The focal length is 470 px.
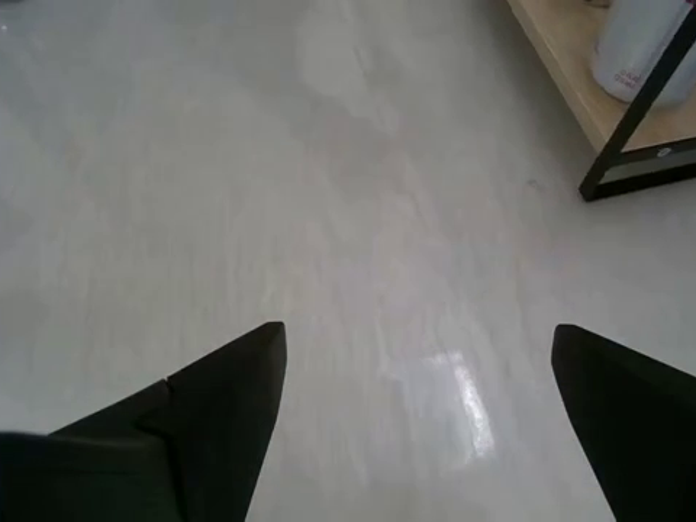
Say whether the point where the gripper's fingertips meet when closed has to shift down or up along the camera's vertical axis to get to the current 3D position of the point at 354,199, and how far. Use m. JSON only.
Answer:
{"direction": "up", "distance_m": 0.060}

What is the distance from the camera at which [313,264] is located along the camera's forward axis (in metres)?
0.292

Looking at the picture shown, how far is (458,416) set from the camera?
0.244 m

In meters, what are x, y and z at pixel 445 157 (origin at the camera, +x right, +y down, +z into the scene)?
(0.069, -0.073, 0.325)

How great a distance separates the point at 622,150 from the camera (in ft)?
0.853

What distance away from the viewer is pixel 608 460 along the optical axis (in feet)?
0.266

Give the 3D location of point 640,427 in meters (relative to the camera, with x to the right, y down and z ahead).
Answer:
(0.048, 0.027, 0.073)

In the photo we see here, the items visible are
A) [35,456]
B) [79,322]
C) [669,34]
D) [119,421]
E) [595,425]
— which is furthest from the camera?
[79,322]

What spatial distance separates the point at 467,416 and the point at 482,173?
6.42 inches

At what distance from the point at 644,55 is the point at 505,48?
5.78 inches

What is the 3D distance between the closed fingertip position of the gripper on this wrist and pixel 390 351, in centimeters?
15.9

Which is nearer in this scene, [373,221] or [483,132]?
[373,221]

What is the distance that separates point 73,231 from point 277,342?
0.893 ft

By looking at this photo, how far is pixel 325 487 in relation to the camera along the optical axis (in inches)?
9.15

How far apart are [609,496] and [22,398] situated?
0.291m

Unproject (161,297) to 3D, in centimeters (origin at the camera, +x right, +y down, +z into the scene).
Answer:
(-11.1, 2.2, 28.8)

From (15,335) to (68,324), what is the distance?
0.030 m

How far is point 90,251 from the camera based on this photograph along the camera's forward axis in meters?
0.306

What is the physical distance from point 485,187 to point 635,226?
3.94 inches

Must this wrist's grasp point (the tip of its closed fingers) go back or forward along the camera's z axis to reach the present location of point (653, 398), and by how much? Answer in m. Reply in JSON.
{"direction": "back", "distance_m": 0.039}

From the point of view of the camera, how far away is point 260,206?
0.314 meters

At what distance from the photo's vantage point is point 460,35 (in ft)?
1.253

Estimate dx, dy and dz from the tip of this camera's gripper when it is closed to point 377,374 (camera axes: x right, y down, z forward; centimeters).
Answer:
(-0.1, 4.4, 14.9)

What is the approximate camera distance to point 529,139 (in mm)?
328

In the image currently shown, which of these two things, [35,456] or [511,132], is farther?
[511,132]

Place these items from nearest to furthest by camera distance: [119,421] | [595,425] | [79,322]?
[119,421] → [595,425] → [79,322]

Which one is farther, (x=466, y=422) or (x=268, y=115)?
(x=268, y=115)
